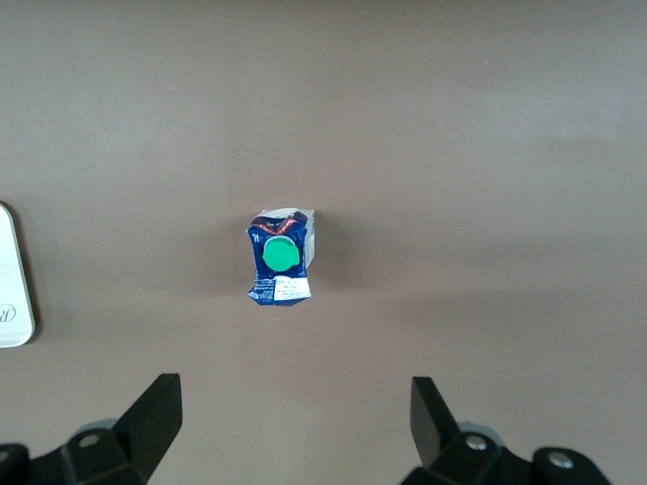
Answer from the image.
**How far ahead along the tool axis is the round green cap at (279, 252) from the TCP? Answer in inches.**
about 8.3 in

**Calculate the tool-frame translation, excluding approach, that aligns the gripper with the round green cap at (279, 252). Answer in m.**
left: 0.031 m, then up: 0.028 m

